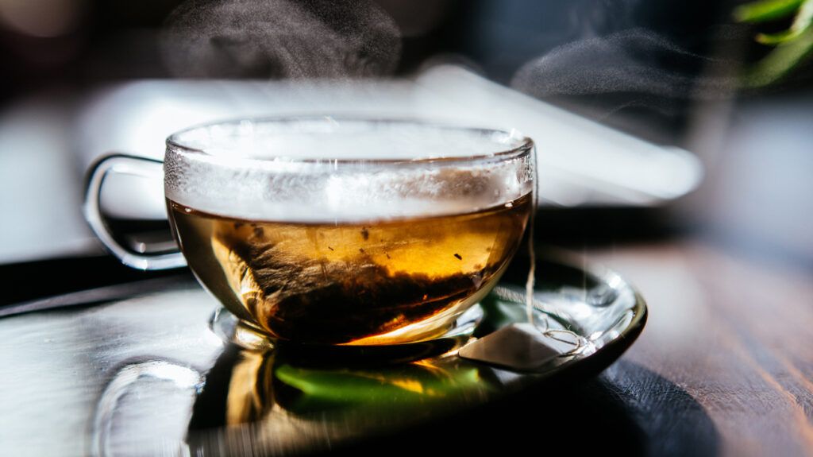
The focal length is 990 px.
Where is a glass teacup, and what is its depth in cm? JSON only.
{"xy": [339, 220], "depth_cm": 25.1}
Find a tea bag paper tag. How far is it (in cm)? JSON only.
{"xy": [516, 348], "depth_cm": 25.3}
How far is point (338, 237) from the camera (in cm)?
25.3
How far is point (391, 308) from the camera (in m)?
0.264
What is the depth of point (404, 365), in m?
0.256
